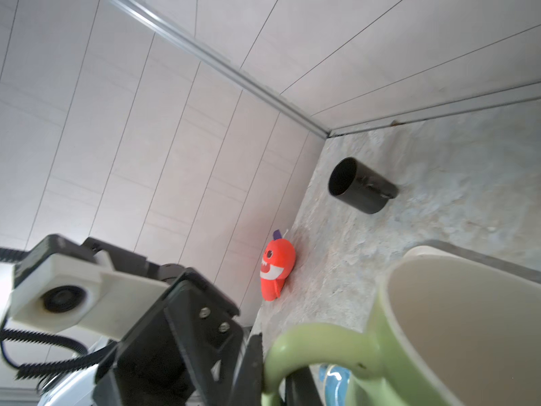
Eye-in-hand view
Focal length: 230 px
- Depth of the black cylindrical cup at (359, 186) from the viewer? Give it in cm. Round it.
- 43 centimetres
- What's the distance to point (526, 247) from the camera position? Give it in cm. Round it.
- 26 centimetres
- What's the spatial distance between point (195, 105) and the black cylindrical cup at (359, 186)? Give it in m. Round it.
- 0.53 metres
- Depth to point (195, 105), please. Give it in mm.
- 701 millimetres
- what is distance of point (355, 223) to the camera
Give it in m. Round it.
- 0.52 metres
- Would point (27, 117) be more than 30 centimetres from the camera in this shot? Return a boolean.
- true
